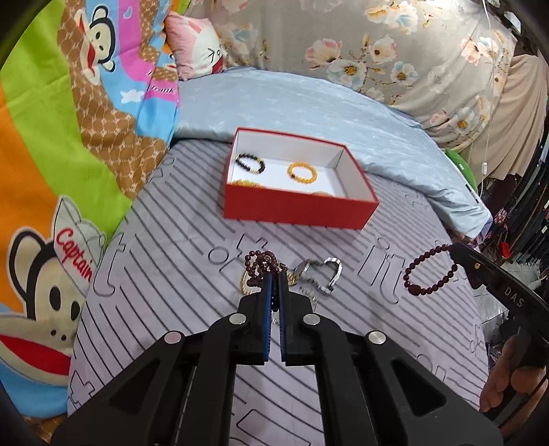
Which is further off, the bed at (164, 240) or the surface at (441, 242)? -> The surface at (441, 242)
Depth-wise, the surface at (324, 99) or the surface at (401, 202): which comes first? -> The surface at (401, 202)
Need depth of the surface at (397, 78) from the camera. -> Approx. 83.7 cm
